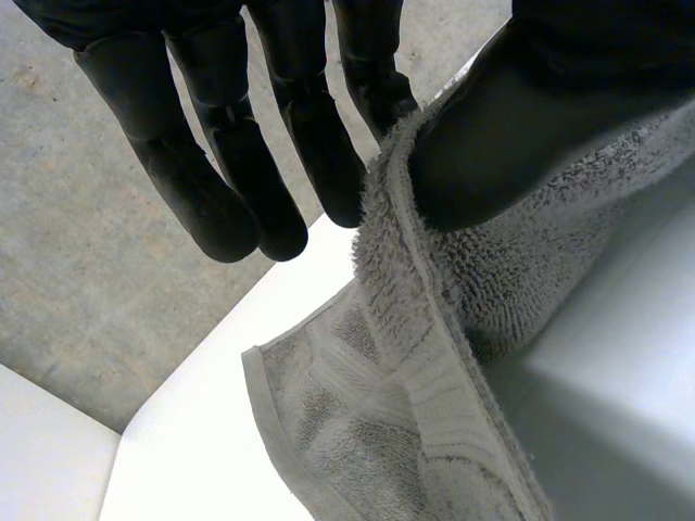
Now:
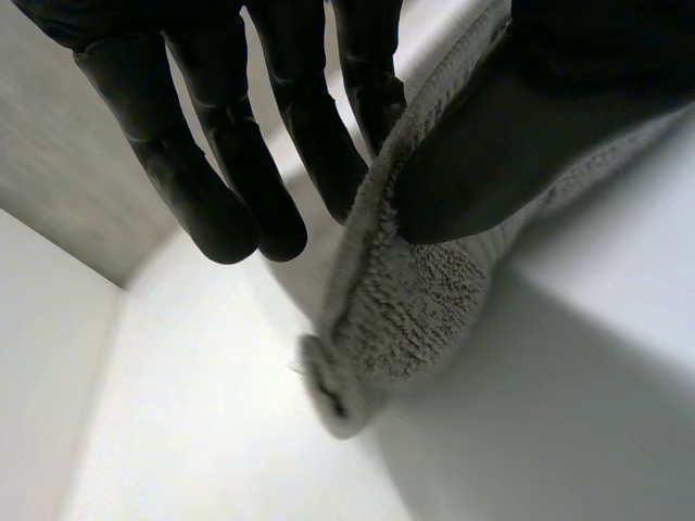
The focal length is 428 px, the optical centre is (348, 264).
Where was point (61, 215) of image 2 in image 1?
[58, 361]
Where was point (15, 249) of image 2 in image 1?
[7, 406]
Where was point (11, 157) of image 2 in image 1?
[12, 309]
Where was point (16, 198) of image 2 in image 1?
[14, 348]
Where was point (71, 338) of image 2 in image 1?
[57, 508]
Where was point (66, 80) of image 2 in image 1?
[71, 232]
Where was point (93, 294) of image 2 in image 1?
[87, 446]
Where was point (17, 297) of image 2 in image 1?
[2, 468]
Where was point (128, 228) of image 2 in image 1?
[127, 368]
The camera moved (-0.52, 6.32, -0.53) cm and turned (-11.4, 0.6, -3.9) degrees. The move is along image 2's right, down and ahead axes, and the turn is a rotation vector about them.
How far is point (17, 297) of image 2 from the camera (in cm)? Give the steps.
Match in image 1: (2, 468)
Lens distortion: small
Corrected for the turn = (2, 468) rotated by (11.4, -0.6, 3.9) degrees = (8, 351)
Shift in y = 351 - 297 = 54 px
Pixels from centre = 351 - 264 = 87 px
Depth = (focal length × move down - pixels from centre × move ahead) / shift = (428 × 6.32 - 87 × (-0.53)) / 54 = (2704.96 - (-46.11)) / 54 = 2751.07 / 54 = 50.9 cm
